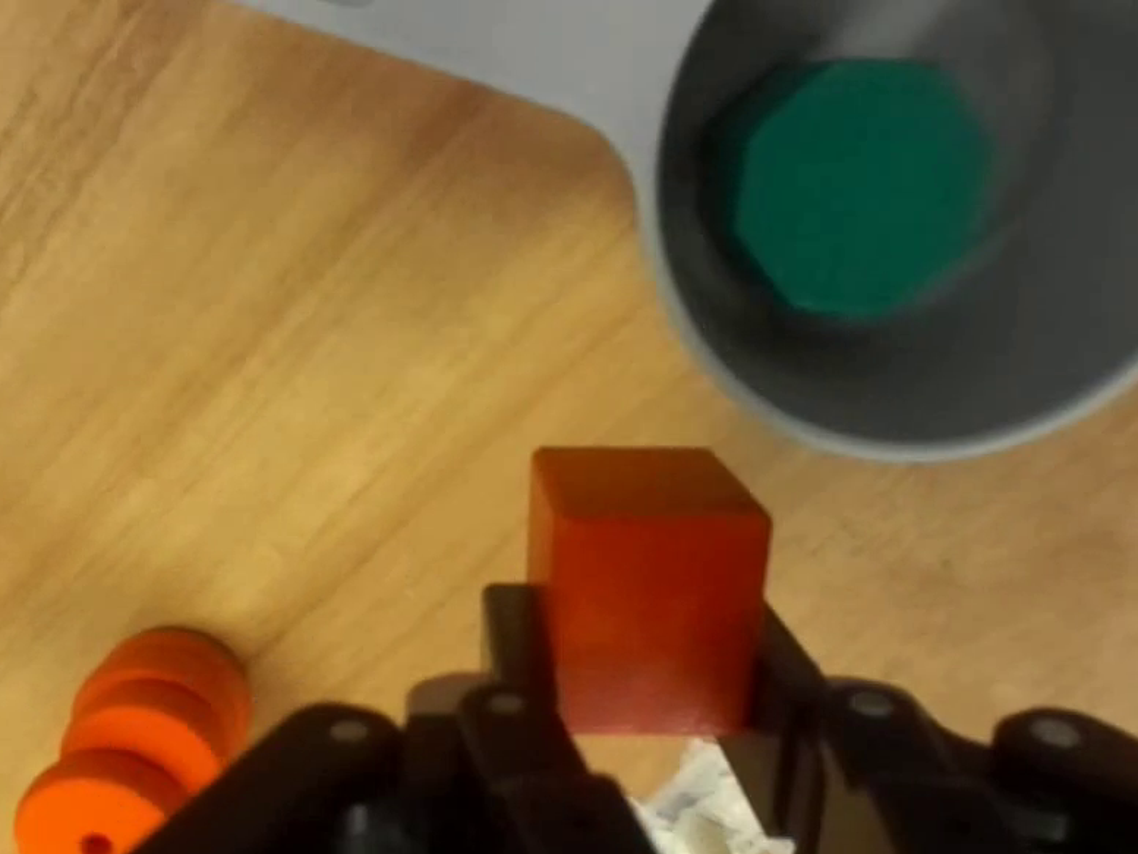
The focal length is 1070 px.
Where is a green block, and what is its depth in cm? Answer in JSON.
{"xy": [863, 192], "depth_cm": 16.9}
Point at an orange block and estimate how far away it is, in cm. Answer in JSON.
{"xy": [656, 599], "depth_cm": 14.2}
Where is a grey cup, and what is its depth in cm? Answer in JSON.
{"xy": [927, 443], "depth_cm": 16.6}
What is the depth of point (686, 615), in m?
0.143
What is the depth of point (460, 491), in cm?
23.4
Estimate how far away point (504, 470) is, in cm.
23.2
